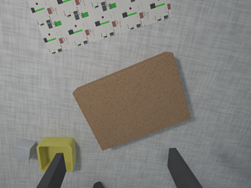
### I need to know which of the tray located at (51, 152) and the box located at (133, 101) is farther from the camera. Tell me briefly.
I'd go with the tray.

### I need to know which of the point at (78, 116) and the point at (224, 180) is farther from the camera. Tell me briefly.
I'd go with the point at (224, 180).

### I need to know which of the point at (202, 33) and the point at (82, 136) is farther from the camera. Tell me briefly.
I'd go with the point at (82, 136).

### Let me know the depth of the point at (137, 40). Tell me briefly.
Roughly 35.1 centimetres.

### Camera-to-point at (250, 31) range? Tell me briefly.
The camera is 36.8 centimetres from the point at (250, 31).

